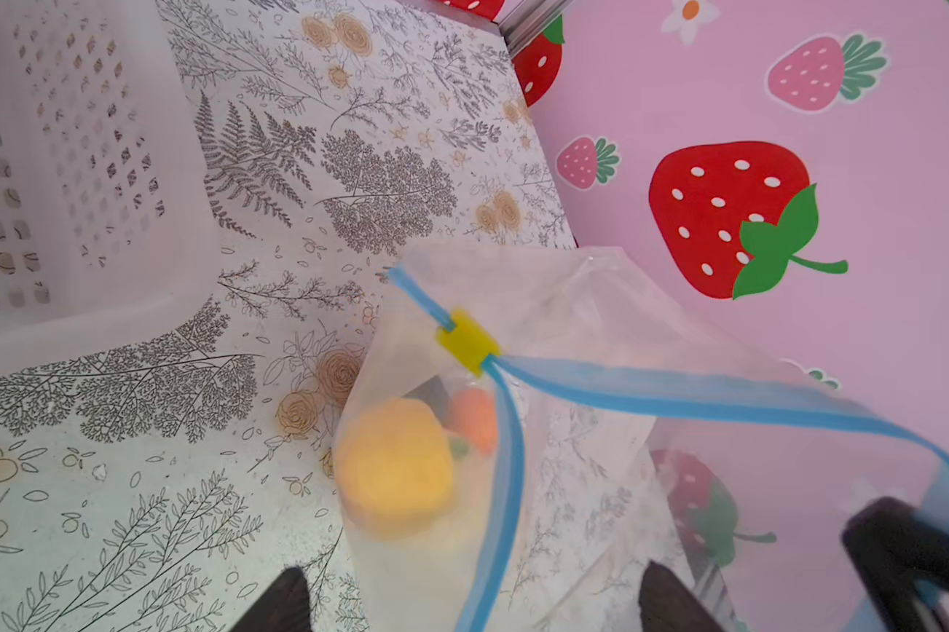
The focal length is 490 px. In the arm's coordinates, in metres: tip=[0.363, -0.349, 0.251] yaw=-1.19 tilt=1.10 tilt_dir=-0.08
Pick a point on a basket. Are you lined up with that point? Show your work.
Basket: pixel (6, 223)
Where the gripper would land if lowered vertically: (167, 583)
Gap right in the image ≈ -0.112 m
Gap up in the image ≈ 0.153 m
Image right, in the arm's axes = (cos(yaw), sin(yaw)) = (cos(-1.19), sin(-1.19)) = (0.372, -0.928)
Image up, in the arm's axes = (-sin(yaw), cos(yaw)) = (0.928, 0.372)
Move = gap right × image right + gap up × image up = -0.112 × (0.372, -0.928) + 0.153 × (0.928, 0.372) = (0.100, 0.161) m
New position = tip + move = (0.363, -0.349) + (0.100, 0.161) = (0.463, -0.188) m
Length of the move = √(0.100² + 0.161²) = 0.190 m
Lined up (within 0.02 m)? 0.190 ≥ 0.02, so no
